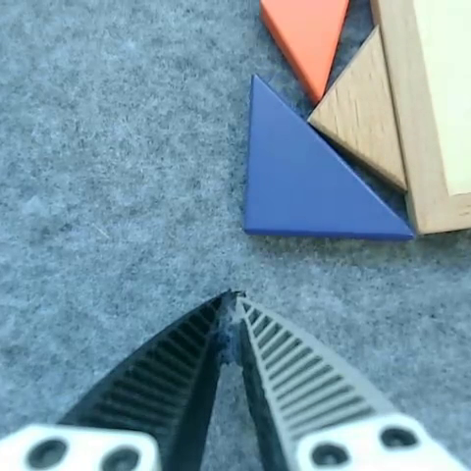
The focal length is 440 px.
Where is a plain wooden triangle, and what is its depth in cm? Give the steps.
Pixel: (364, 110)
Edges: (309, 122), (392, 107)
Apparent size = √((392 - 309)² + (122 - 107)²) = 84 px
Actual size ≈ 2.3 cm
Distance = focal length × actual size / apparent size = 440 × 2.3 / 84 = 12.0 cm
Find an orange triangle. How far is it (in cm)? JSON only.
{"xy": [306, 34], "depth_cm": 12.2}
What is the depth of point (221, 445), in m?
0.13
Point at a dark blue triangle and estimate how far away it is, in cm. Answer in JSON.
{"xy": [302, 174], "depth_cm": 12.0}
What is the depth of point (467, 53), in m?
0.12
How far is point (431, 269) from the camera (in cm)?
12.6
